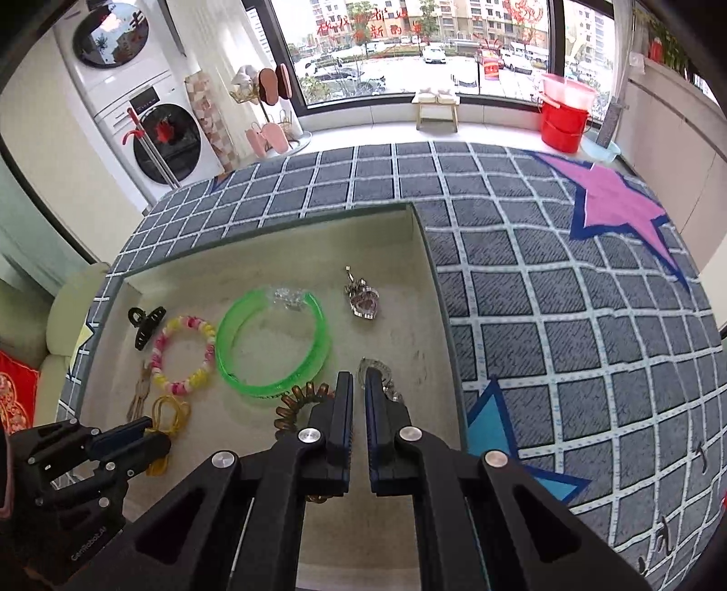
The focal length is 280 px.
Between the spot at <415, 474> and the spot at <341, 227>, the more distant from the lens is the spot at <341, 227>.
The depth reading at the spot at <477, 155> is 24.2 centimetres.
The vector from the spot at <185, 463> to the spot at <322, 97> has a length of 206.5 centimetres.
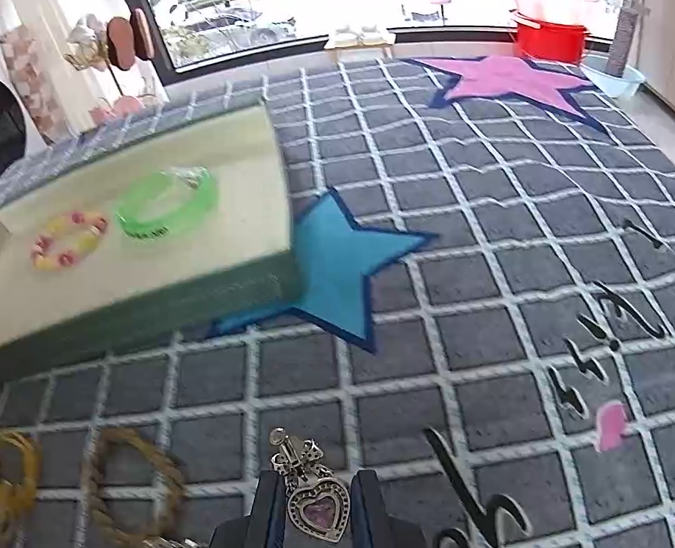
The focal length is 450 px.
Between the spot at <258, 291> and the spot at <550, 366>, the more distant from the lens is the spot at <258, 291>.
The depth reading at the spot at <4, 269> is 32.0 centimetres.
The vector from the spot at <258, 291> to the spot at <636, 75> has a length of 215.1 centimetres.
